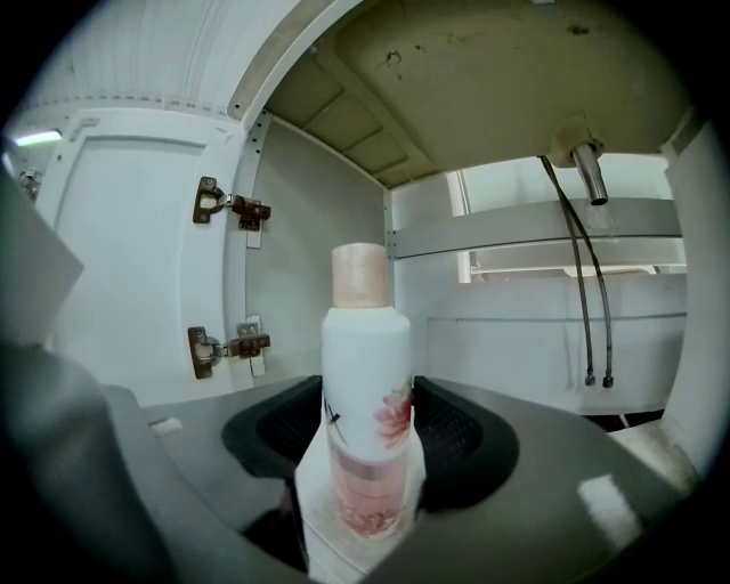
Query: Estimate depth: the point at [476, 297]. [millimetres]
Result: 388 mm.
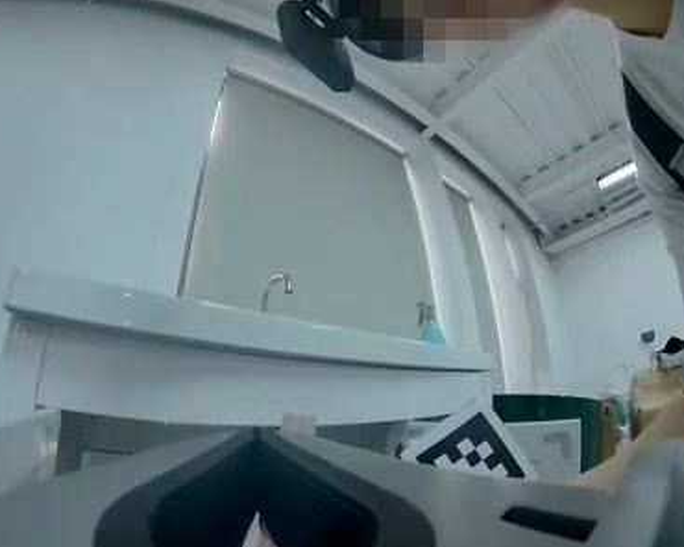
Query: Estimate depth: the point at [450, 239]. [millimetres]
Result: 1953 mm.
